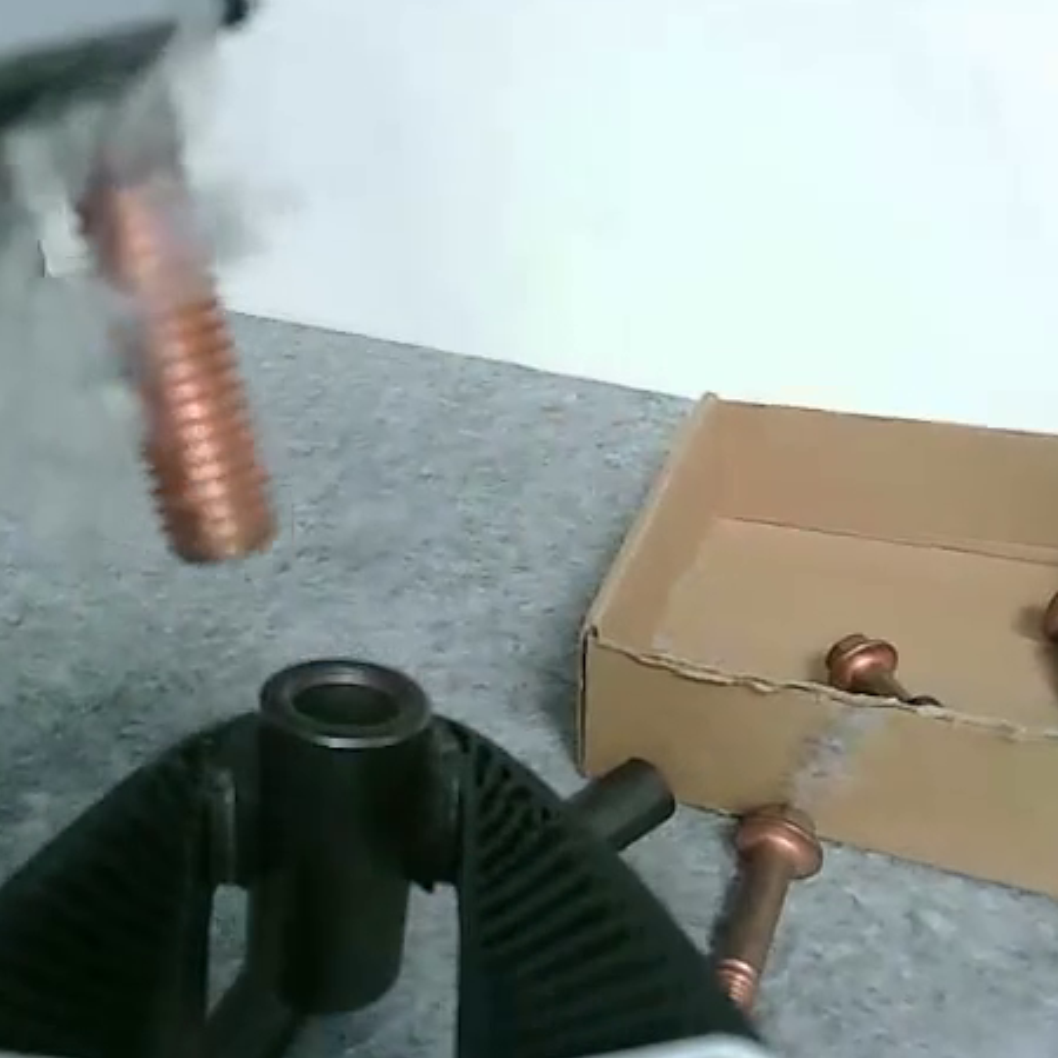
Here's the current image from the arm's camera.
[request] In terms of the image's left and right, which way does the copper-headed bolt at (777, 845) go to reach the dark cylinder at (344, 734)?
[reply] left
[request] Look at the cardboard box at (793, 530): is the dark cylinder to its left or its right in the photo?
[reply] left
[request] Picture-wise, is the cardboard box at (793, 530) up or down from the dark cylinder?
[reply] up
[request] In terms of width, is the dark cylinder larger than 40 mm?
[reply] No
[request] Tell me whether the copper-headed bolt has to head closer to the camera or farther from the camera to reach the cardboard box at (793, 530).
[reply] farther
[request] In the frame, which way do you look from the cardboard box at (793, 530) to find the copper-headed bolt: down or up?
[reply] down
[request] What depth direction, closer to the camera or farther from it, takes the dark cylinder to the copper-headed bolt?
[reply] farther
